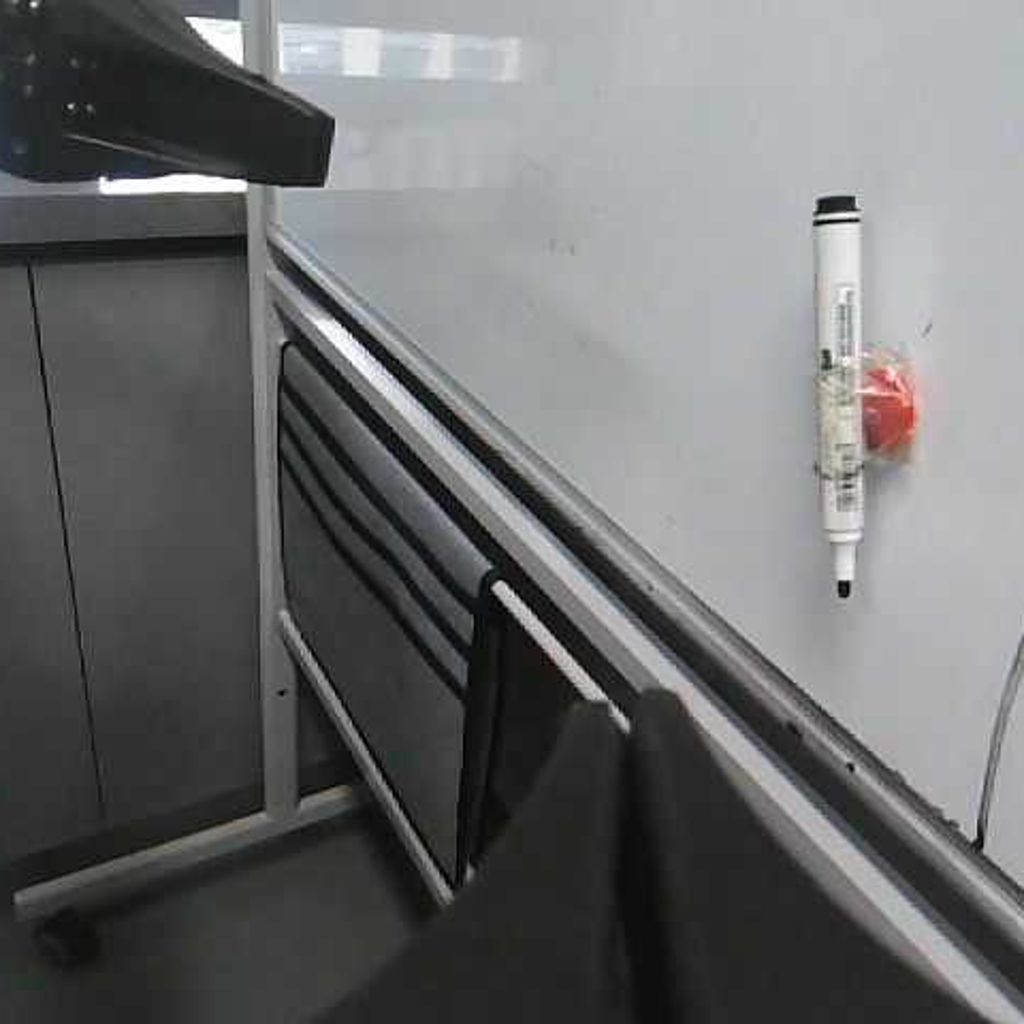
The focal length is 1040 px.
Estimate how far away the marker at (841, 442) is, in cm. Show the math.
Actual span ≈ 13.7 cm
Edge pixels: (836, 197), (845, 595)
Apparent span = sqrt((845 - 836)^2 + (595 - 197)^2) = 398 px
Depth = focal length * actual span / apparent span = 1040 * 13.7 / 398 = 35.8 cm
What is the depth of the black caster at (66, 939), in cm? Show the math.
Actual span ≈ 6.5 cm
Edge pixels: (52, 918), (84, 965)
Apparent span = sqrt((84 - 52)^2 + (965 - 918)^2) = 57 px
Depth = focal length * actual span / apparent span = 1040 * 6.5 / 57 = 118.6 cm
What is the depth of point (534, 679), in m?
0.66
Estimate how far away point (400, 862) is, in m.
1.34
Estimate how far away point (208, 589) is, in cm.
108.9
